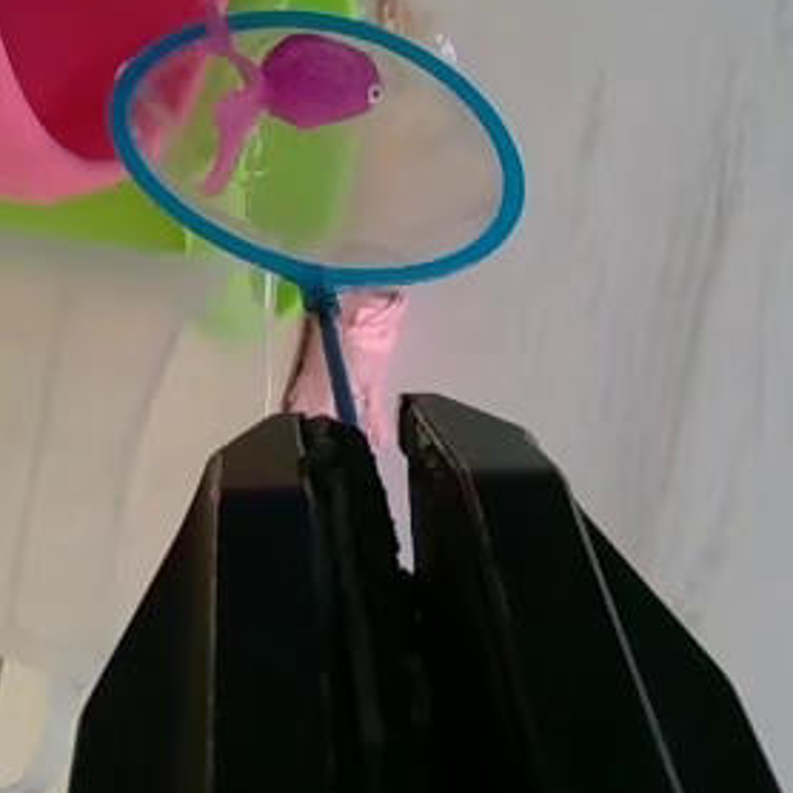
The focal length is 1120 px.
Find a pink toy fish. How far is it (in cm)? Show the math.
Location: (312, 81)
Edge pixels: (223, 99), (377, 99)
Apparent size = 377 - 223 = 154 px
Real size: about 2.7 cm
Distance = focal length * real size / apparent size = 1120 * 2.7 / 154 = 19.6 cm
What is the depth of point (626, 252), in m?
0.72
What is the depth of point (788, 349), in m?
0.70
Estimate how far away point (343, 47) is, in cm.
19.9
